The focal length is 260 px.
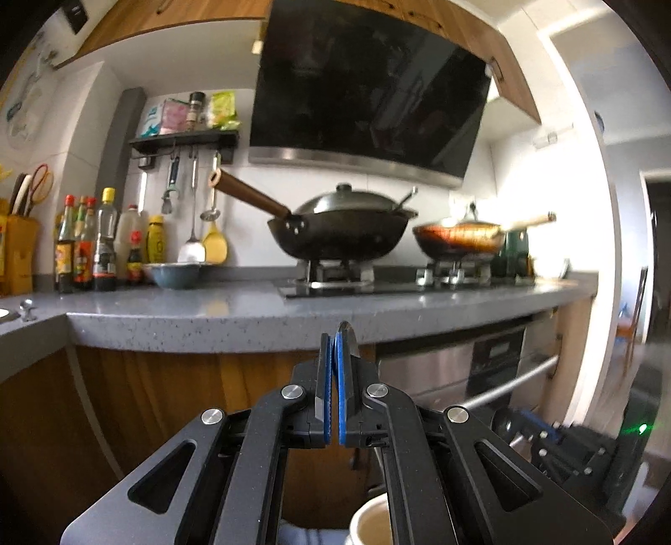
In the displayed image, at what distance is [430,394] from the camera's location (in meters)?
0.40

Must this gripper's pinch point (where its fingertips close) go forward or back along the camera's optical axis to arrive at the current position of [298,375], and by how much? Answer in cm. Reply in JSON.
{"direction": "back", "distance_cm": 4.0}

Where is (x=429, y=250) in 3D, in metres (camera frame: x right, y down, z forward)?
(0.288, -0.083, 0.755)

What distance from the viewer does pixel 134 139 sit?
0.57 metres

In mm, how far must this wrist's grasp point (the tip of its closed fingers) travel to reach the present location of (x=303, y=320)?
171

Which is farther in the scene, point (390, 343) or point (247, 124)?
point (247, 124)

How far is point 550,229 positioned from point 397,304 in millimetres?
1068

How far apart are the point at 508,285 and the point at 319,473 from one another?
0.61 m

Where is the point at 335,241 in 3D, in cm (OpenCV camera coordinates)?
(-0.1, -7.3, 52.7)

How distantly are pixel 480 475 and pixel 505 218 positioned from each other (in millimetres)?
1447

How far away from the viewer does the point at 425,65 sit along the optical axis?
64.0 centimetres

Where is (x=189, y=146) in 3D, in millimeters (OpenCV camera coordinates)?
(-506, -453, 705)

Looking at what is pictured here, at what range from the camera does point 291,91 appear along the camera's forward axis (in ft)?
2.15

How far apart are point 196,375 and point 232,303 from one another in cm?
12.2

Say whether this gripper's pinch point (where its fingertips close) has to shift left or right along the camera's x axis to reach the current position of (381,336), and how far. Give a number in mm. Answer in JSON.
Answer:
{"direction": "right", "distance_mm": 59}

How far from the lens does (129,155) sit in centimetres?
63.7

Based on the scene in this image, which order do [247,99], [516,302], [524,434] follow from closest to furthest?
[524,434]
[516,302]
[247,99]

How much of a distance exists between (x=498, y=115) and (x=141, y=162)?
59.50 inches

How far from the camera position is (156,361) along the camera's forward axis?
0.27 meters

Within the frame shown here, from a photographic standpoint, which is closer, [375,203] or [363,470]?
[363,470]

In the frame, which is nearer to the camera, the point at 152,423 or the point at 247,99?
the point at 152,423

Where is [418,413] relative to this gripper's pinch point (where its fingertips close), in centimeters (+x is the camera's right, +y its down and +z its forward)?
(2.5, 0.6, -6.4)

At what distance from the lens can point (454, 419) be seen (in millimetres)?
63

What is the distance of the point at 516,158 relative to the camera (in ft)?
3.27

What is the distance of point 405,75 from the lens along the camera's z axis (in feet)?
2.19

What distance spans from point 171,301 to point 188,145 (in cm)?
63.9

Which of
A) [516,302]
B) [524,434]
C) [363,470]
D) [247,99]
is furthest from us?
[247,99]
